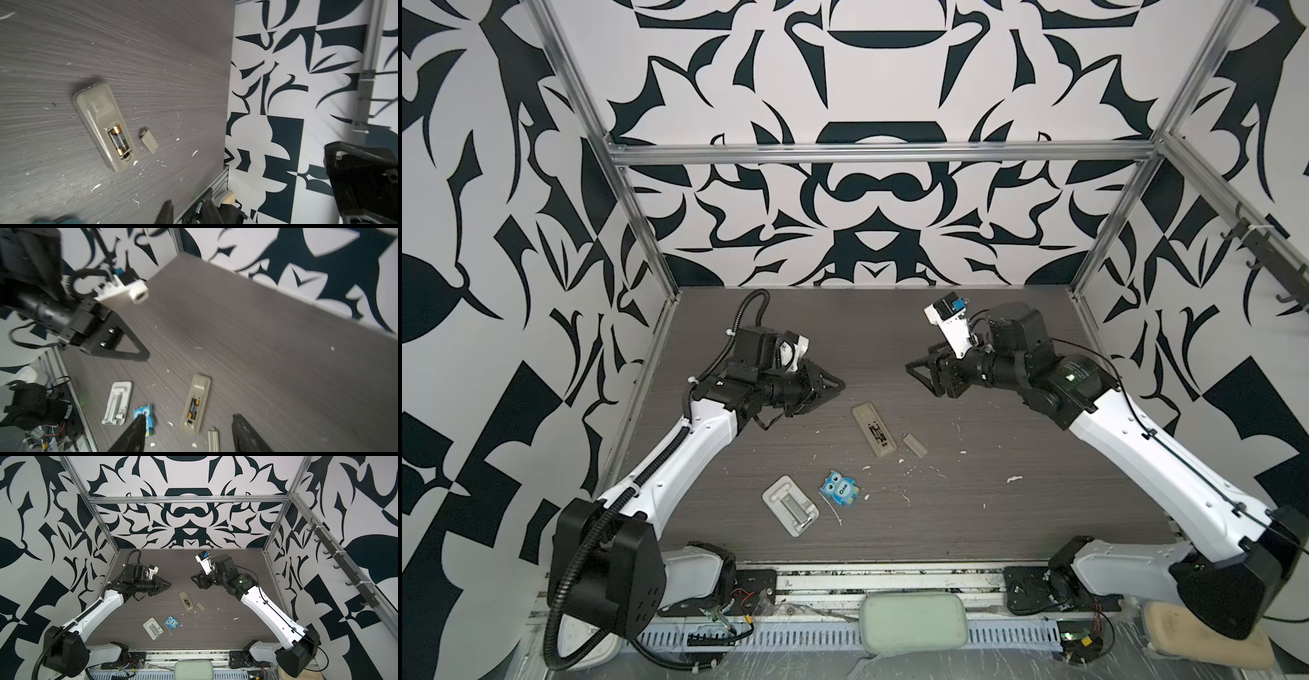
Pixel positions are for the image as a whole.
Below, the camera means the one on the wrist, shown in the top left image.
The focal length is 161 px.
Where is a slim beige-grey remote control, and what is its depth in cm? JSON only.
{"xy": [106, 127], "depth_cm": 23.0}
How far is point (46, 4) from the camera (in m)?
0.178
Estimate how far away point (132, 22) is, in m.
0.272
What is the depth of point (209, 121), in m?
0.581
